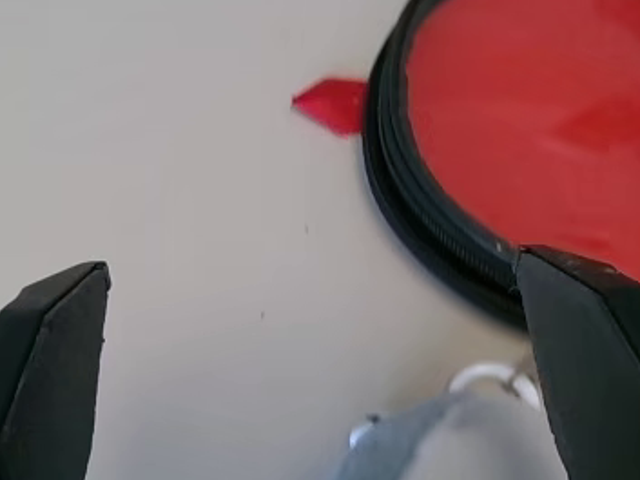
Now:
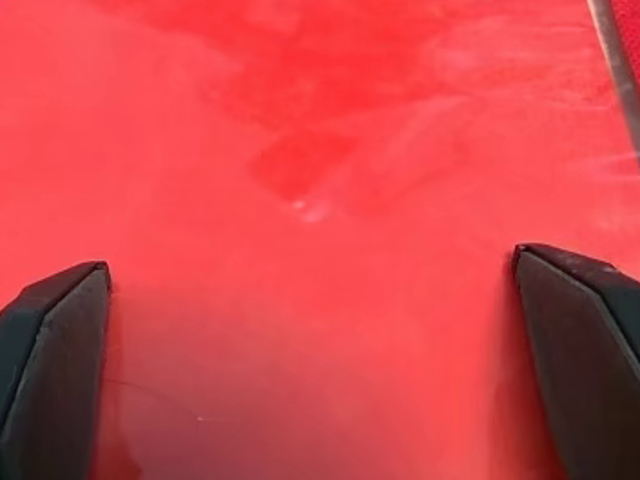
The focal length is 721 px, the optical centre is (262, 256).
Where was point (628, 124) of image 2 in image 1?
out of view
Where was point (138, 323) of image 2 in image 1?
[540, 194]
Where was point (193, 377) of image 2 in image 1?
[573, 225]
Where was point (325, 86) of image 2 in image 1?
out of view
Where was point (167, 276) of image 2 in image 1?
[557, 172]
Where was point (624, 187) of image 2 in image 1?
out of view
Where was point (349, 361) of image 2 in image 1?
out of view
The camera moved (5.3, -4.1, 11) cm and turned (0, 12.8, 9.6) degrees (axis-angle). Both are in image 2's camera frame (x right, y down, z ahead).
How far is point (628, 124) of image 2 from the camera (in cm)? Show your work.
Same point in image 1: out of view, so can't triangulate
Depth ≈ 14.1 cm
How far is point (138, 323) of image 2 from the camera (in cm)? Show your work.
Same point in image 1: (540, 194)
Lens distortion: small
Without the rotation = (540, 194) rotated by (0, -12.8, -9.6) degrees = (355, 167)
Parallax in x = 355 - 138 = 217 px
Pixels from centre = 355 - 262 = 93 px
Depth = (focal length * move right - pixels from centre * move ahead) / parallax = (721 * 5.3 - 93 * 11) / 217 = (3821.3 - 1023) / 217 = 2798.3 / 217 = 12.9 cm
